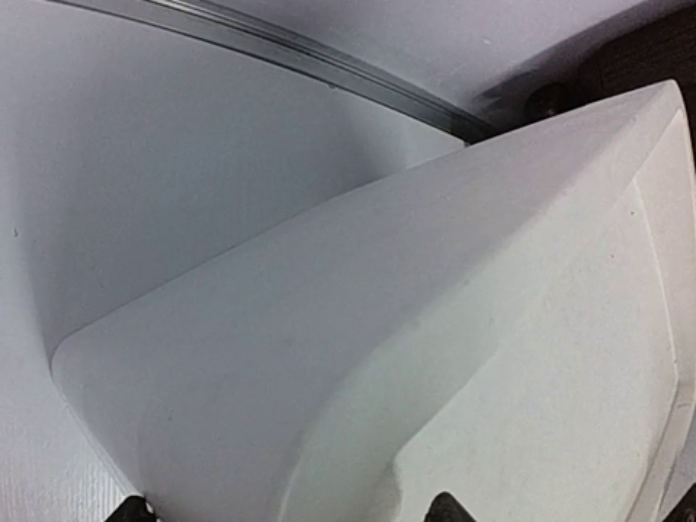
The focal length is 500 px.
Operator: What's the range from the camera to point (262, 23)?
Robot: Looks like 40.3 centimetres.
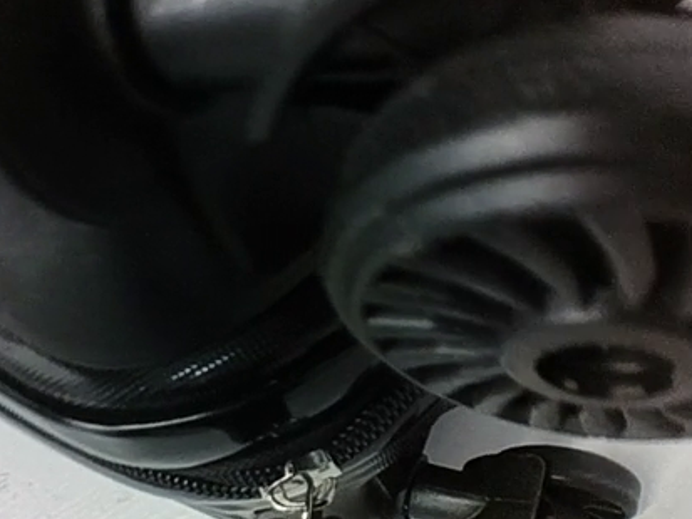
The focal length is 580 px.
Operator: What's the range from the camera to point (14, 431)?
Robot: Looks like 25.9 centimetres.
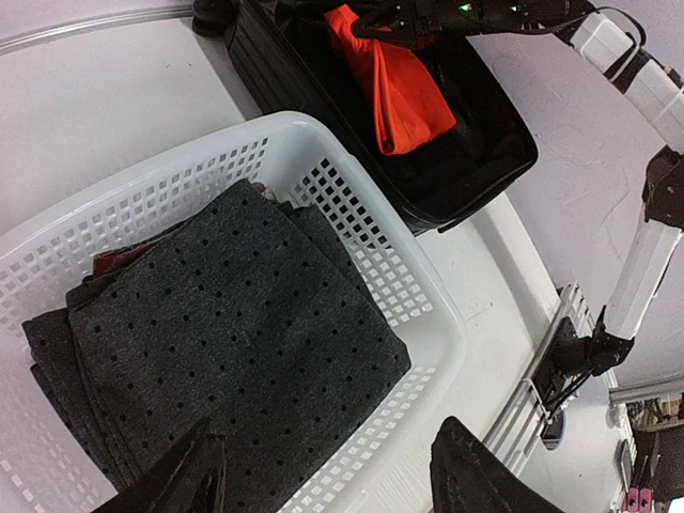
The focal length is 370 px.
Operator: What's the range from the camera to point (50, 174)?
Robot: Looks like 26.3 centimetres.
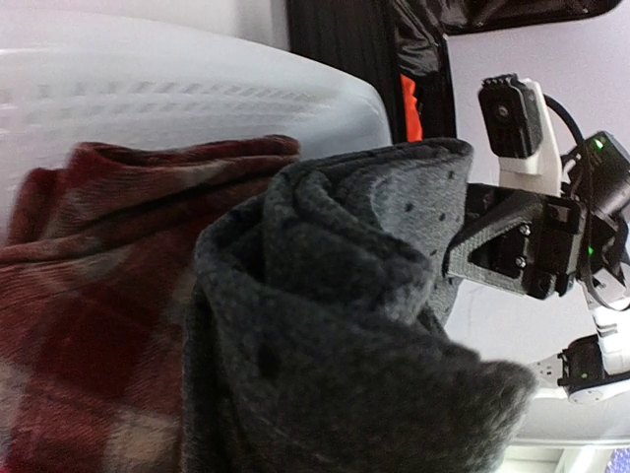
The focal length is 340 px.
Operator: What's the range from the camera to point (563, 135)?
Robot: Looks like 51.1 centimetres.
